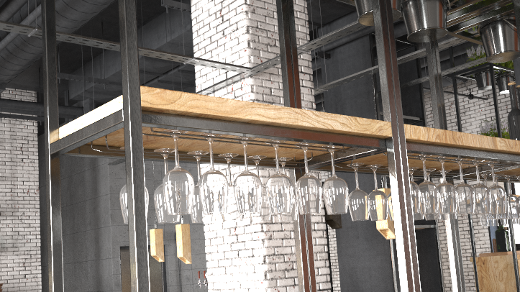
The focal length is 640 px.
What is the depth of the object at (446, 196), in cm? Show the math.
Endpoints: (443, 169), (450, 214)
Physical size ≈ 25.1 cm
Apparent size = √((450 - 443)² + (214 - 169)²) = 46 px
Depth = focal length × physical size / apparent size = 640 × 25.1 / 46 = 349.2 cm
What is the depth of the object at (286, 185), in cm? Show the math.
Endpoints: (279, 157), (288, 222)
Physical size ≈ 27.6 cm
Apparent size = √((288 - 279)² + (222 - 157)²) = 66 px
Depth = focal length × physical size / apparent size = 640 × 27.6 / 66 = 267.6 cm
